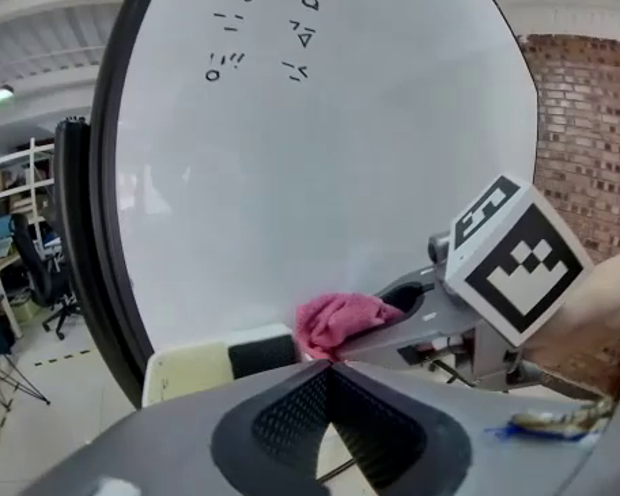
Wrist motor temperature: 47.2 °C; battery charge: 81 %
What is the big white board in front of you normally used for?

Writing and drawing with markers.

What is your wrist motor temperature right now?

47.2 °C.

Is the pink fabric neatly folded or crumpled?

The pink fabric is crumpled.

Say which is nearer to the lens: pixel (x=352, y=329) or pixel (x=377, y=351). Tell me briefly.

Pixel (x=377, y=351), by the look of it.

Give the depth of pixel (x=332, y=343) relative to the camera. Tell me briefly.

Maybe 167 mm.

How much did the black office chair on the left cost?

I can't tell from the photo.

